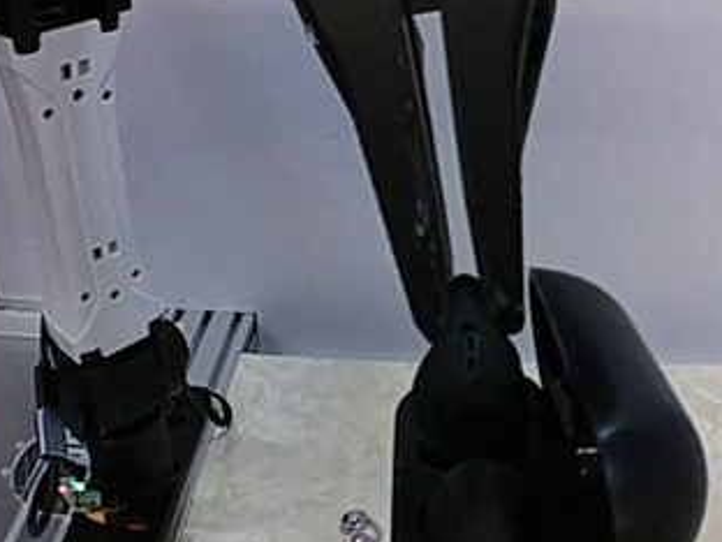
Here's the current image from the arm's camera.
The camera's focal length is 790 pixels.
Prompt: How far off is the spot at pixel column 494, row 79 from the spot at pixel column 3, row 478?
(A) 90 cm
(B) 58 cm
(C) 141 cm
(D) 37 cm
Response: (B) 58 cm

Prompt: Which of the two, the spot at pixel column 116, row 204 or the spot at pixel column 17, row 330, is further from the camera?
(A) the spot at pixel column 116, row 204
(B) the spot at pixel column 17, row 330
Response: (B) the spot at pixel column 17, row 330

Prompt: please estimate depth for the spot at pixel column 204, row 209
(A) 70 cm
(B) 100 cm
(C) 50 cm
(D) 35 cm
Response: (A) 70 cm

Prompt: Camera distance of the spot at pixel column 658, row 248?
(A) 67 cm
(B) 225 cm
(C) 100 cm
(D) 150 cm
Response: (A) 67 cm

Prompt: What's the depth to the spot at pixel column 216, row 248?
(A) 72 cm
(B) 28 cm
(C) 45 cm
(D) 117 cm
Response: (A) 72 cm

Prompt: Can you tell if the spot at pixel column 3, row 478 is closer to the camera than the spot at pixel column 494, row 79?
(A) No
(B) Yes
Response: (A) No

